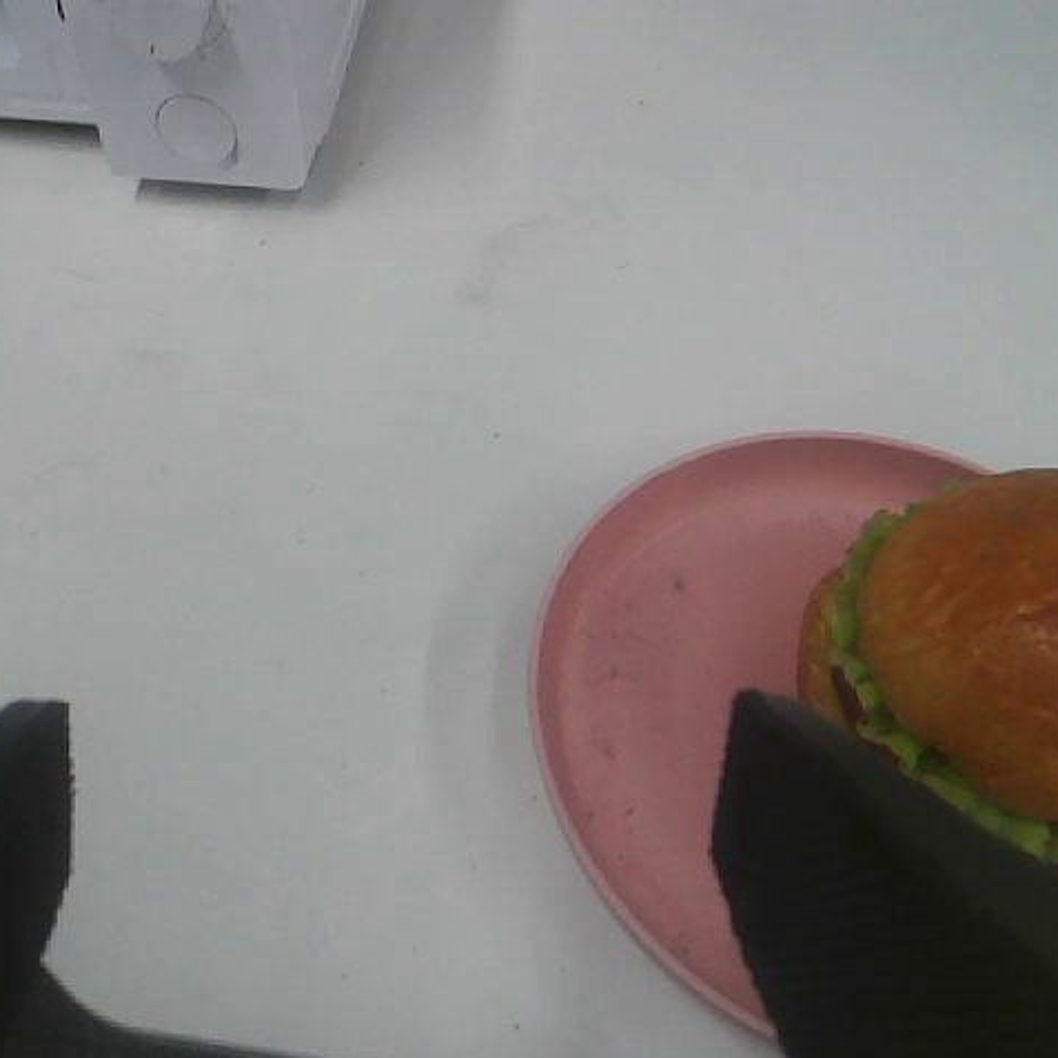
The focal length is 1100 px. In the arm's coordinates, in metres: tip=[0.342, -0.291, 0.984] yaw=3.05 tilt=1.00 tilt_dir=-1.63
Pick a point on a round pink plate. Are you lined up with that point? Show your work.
Round pink plate: pixel (684, 644)
Where the gripper would land if lowered vertically: below the picture
Gap right in the picture ≈ 0.095 m
Gap up in the picture ≈ 0.134 m
Picture right, in the arm's axes = (cos(yaw), sin(yaw)) = (cos(3.05), sin(3.05)) = (-0.996, 0.091)
Picture up, in the arm's axes = (-sin(yaw), cos(yaw)) = (-0.091, -0.996)
Move = gap right · picture right + gap up · picture up = 0.095 · (-0.996, 0.091) + 0.134 · (-0.091, -0.996) = (-0.107, -0.125) m
Goal = tip + move = (0.342, -0.291) + (-0.107, -0.125) = (0.235, -0.416) m
Length of the move = √((-0.107)² + (-0.125)²) = 0.165 m
Lined up (within 0.02 m)? 0.165 ≥ 0.02, so no
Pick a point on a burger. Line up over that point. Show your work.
Burger: pixel (983, 644)
Where the gripper would land if lowered vertically: below the picture
Gap right in the picture ≈ 0.139 m
Gap up in the picture ≈ 0.082 m
Picture right, in the arm's axes = (cos(yaw), sin(yaw)) = (cos(3.05), sin(3.05)) = (-0.996, 0.091)
Picture up, in the arm's axes = (-sin(yaw), cos(yaw)) = (-0.091, -0.996)
Move = gap right · picture right + gap up · picture up = 0.139 · (-0.996, 0.091) + 0.082 · (-0.091, -0.996) = (-0.146, -0.069) m
Goal = tip + move = (0.342, -0.291) + (-0.146, -0.069) = (0.196, -0.360) m
Length of the move = √((-0.146)² + (-0.069)²) = 0.161 m
Lined up before moving (within 0.02 m)? 0.161 ≥ 0.02, so no
